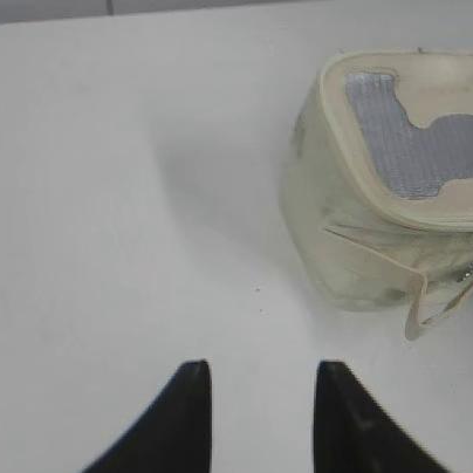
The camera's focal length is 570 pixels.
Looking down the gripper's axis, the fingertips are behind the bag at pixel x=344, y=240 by 28.0 centimetres.
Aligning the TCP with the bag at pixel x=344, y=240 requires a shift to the right.
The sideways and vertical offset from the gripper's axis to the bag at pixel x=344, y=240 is 6.2 centimetres to the right and 6.8 centimetres down.
